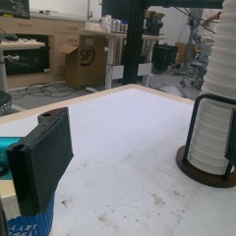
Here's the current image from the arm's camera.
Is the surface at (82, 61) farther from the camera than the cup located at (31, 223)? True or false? true
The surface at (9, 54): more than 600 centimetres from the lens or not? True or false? false
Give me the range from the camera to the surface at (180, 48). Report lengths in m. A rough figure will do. around 4.23 metres
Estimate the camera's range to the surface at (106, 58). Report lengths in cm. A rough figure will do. around 276 centimetres
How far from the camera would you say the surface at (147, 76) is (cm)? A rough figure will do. around 296 centimetres
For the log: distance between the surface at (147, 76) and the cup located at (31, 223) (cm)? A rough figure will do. around 291 centimetres
